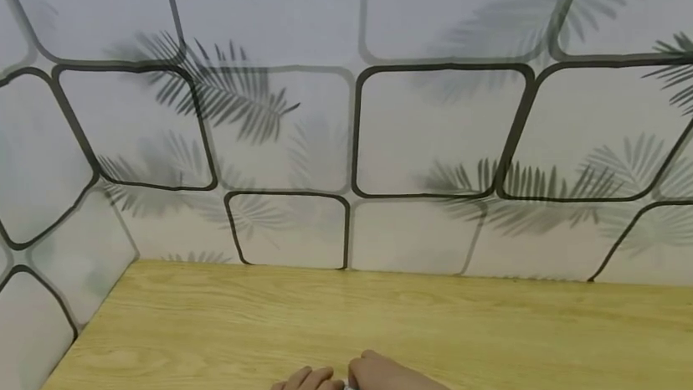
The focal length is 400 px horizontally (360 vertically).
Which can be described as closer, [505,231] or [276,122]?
[276,122]

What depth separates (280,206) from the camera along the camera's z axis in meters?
0.61

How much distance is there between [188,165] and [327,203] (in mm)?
210

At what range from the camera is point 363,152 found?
0.55 m

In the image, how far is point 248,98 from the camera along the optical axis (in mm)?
498

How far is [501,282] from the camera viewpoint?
69.0cm

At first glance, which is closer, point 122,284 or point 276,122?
point 276,122

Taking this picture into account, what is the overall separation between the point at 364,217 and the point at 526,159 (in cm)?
22.6

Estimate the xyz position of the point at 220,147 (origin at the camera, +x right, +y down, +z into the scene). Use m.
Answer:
(-0.171, -0.072, 0.542)

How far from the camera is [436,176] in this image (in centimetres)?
57.0

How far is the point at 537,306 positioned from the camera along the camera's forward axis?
2.131 feet

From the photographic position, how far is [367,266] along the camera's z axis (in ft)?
2.27

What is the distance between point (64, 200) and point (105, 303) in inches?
8.11

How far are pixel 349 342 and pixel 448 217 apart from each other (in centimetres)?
25.0

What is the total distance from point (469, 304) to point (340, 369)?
0.24 m

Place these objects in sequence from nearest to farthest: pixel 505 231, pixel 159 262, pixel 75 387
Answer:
1. pixel 75 387
2. pixel 505 231
3. pixel 159 262

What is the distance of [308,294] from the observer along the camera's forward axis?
0.65 meters

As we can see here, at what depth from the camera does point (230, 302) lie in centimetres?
62.0

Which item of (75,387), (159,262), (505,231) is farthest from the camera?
(159,262)

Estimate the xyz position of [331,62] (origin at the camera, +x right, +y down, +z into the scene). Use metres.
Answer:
(-0.018, -0.163, 0.470)

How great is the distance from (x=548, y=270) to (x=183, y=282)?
23.80 inches

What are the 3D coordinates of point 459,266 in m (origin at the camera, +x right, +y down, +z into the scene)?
(0.185, 0.132, 0.679)

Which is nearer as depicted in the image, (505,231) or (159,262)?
(505,231)
